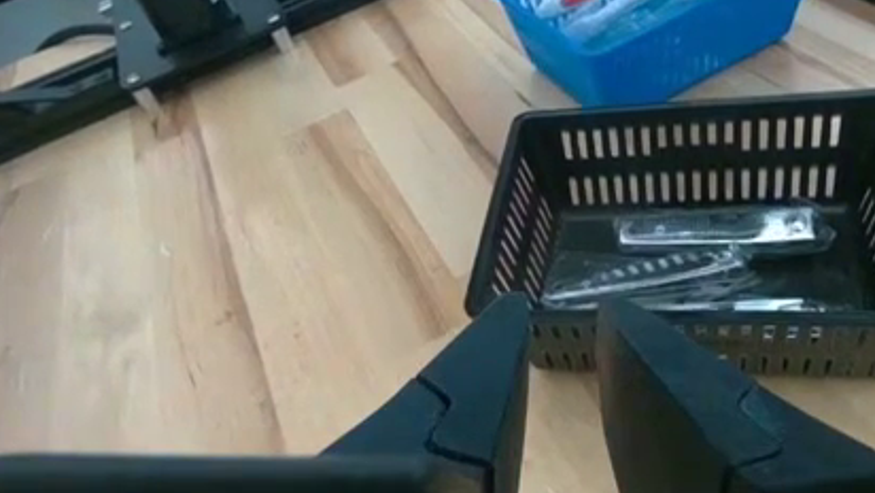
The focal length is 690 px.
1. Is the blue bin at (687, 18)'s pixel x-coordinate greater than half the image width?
yes
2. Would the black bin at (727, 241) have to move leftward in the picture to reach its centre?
yes
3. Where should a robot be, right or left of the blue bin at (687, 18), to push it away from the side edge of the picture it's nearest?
right
